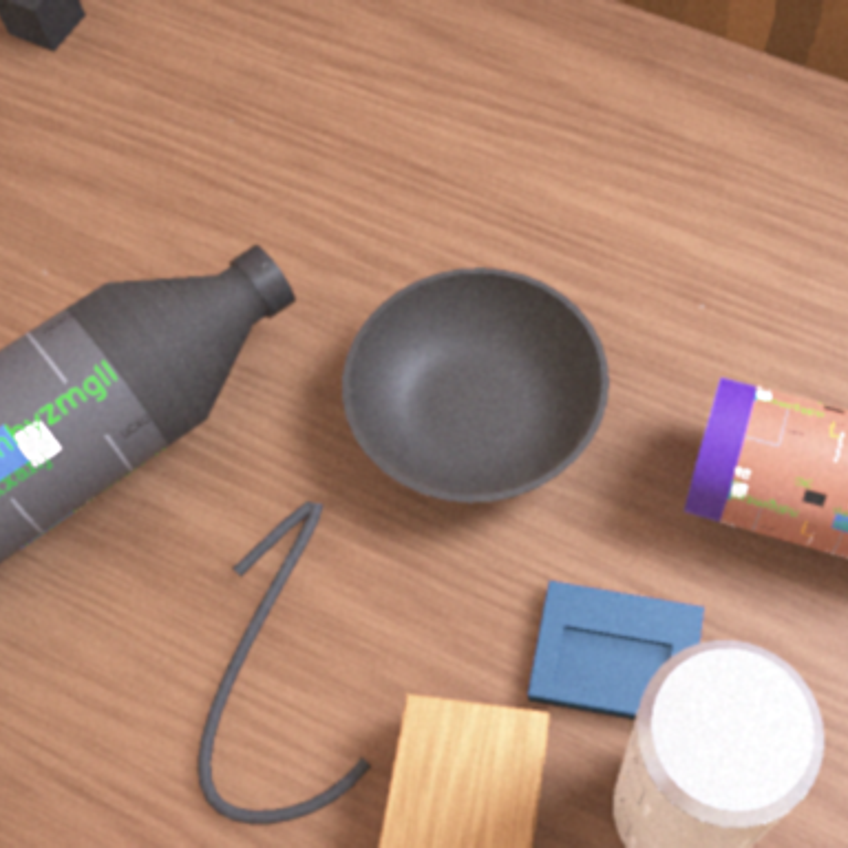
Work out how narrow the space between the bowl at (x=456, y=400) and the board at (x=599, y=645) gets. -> 36 millimetres
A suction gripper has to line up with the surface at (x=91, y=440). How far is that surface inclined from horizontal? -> 58°
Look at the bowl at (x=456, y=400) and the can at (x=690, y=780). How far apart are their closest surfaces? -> 105 millimetres
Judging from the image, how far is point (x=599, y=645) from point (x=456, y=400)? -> 126 millimetres
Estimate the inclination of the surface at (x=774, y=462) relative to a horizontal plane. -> 26°
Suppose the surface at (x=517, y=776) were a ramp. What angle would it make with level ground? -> 0°
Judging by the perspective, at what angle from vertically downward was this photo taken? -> 27°
